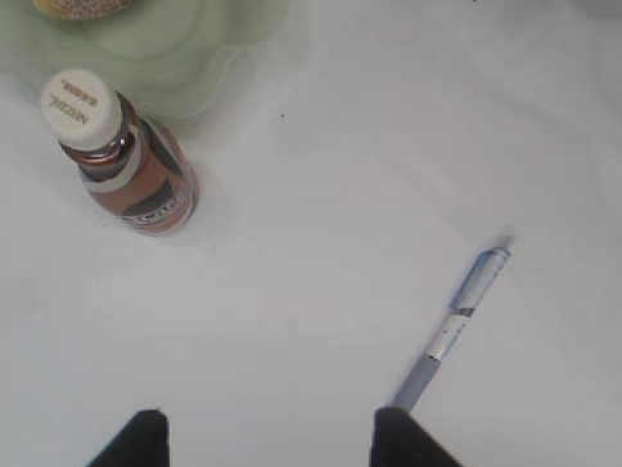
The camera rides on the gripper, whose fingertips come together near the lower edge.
### How far in front of the tool tip does the blue-grey pen sit along the gripper's pointing direction, ignoring sideways offset? A rough figure will do.
Around 29cm.

### How far does the blue-grey pen sit to either side of the jaws? A rough figure will do.
Right 15cm.

